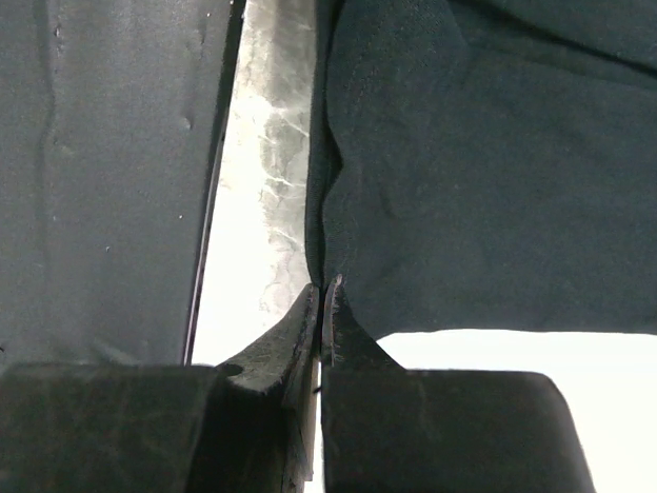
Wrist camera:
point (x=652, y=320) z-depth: 22.8 cm
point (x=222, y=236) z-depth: 19.6 cm
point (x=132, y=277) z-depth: 19.7 cm
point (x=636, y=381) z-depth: 25.6 cm
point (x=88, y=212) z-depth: 18.5 cm
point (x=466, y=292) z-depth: 21.3 cm
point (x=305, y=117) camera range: 18.2 cm
